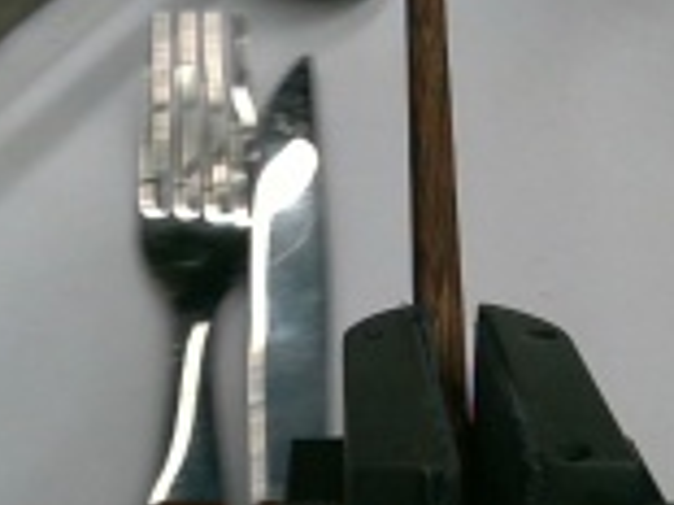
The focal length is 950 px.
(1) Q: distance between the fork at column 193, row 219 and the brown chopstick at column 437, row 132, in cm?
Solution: approximately 8.6 centimeters
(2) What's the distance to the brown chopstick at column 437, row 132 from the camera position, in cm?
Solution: approximately 11.8 centimeters
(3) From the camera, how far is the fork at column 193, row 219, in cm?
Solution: approximately 19.4 centimeters
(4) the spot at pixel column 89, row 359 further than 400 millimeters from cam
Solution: no
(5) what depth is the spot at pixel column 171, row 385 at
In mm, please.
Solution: approximately 172 millimeters
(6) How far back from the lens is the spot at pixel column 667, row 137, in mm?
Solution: approximately 226 millimeters
